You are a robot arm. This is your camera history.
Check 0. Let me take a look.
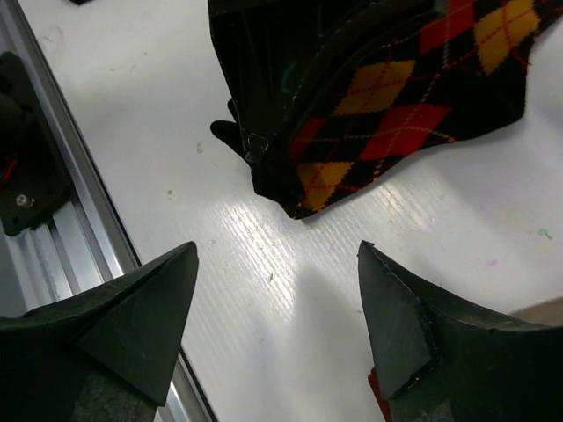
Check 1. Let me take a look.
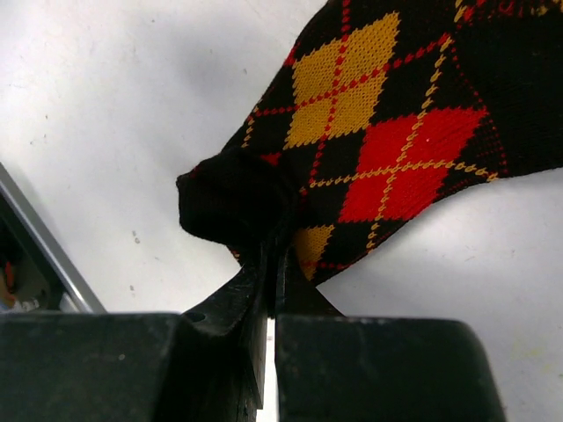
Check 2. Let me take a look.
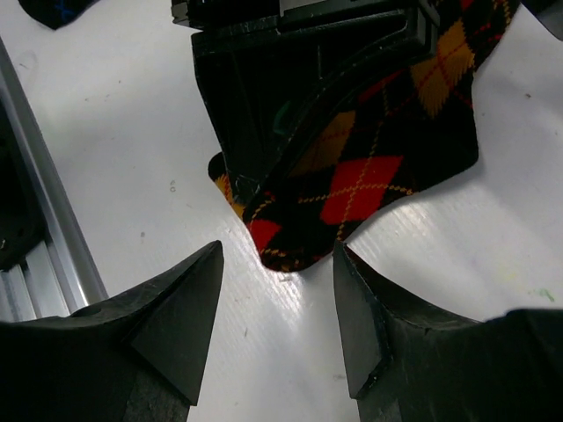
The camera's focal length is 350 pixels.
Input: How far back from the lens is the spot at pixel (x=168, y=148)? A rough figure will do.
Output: 253 mm
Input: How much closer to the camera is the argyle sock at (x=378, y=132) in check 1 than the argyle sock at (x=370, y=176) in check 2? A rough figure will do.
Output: 68 mm
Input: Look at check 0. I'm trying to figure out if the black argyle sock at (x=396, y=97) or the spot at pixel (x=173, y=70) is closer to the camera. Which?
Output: The black argyle sock at (x=396, y=97)
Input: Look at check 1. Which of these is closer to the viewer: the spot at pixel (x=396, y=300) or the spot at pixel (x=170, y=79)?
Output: The spot at pixel (x=396, y=300)
